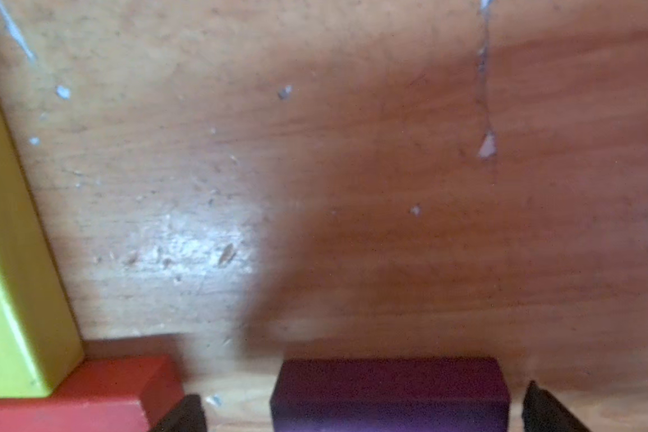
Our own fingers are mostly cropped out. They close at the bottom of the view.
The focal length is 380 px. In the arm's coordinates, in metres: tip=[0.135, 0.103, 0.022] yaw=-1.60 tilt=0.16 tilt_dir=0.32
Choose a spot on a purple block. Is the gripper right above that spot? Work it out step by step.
Purple block: at (389, 430)
Going straight down, the gripper lands at: (368, 414)
Error right in the image ≈ 0.005 m
Error up in the image ≈ -0.001 m
Image right, in the arm's axes = (cos(yaw), sin(yaw)) = (cos(-1.60), sin(-1.60)) = (-0.029, -1.000)
Image up, in the arm's axes = (-sin(yaw), cos(yaw)) = (1.000, -0.029)
Move = error right × image right + error up × image up = 0.005 × (-0.029, -1.000) + (-0.001) × (1.000, -0.029) = (-0.001, -0.005) m
Goal = tip + move = (0.135, 0.103) + (-0.001, -0.005) = (0.134, 0.098) m
Distance to move = √((-0.001)² + (-0.005)²) = 0.005 m
Lined up (within 0.02 m)? 0.005 < 0.02, so yes
